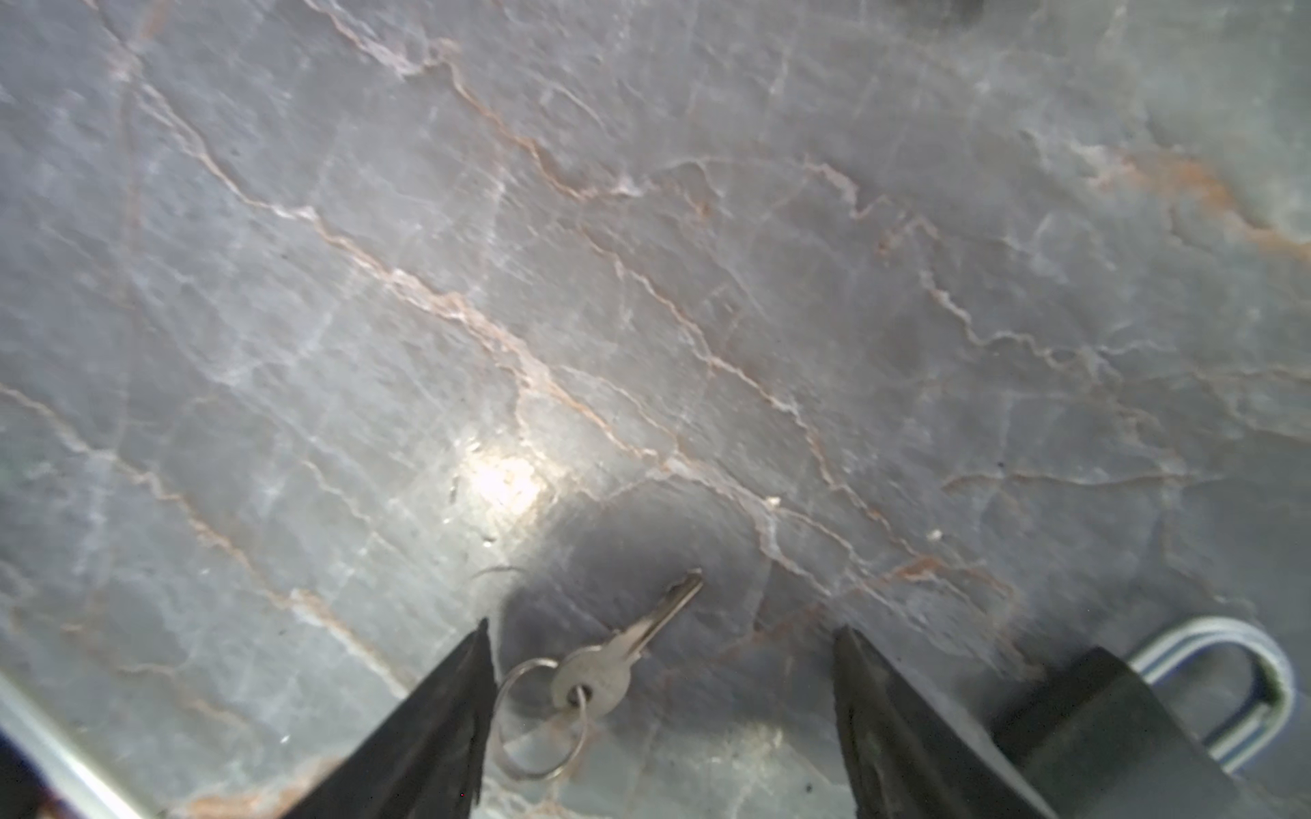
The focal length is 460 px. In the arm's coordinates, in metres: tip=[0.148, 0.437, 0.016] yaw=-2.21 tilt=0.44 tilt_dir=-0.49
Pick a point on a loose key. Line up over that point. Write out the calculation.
Loose key: pixel (615, 663)
Where the gripper would land: (659, 642)
Gap right in the image ≈ -0.009 m
Gap up in the image ≈ -0.004 m
Image right, in the arm's axes = (cos(yaw), sin(yaw)) = (cos(-2.21), sin(-2.21)) = (-0.597, -0.803)
Image up, in the arm's axes = (-sin(yaw), cos(yaw)) = (0.803, -0.597)
Move = gap right × image right + gap up × image up = -0.009 × (-0.597, -0.803) + (-0.004) × (0.803, -0.597) = (0.002, 0.010) m
New position = tip + move = (0.148, 0.437) + (0.002, 0.010) = (0.150, 0.447) m
Length of the move = √(0.002² + 0.010²) = 0.010 m
Lined up before moving (within 0.02 m)? 0.010 < 0.02, so yes
